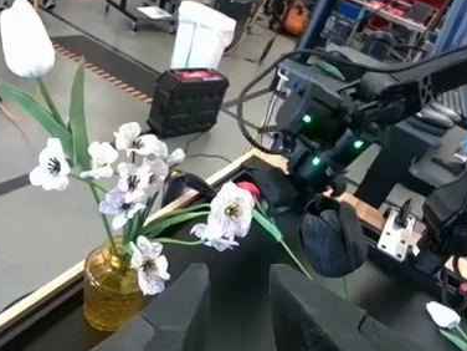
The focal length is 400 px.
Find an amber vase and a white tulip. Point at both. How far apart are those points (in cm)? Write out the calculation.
Amber vase: at (111, 294), depth ~ 41.6 cm
White tulip: at (29, 50), depth ~ 27.0 cm
Difference in the image plane ~ 19.6 cm
Depth difference = 41.6 - 27.0 = 14.6 cm
Distance = sqrt(difference in the image plane**2 + depth difference**2) = sqrt(19.6**2 + 14.6**2) = 24.4 cm
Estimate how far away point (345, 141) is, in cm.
52.9
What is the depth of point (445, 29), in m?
0.90
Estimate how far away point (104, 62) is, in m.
3.31
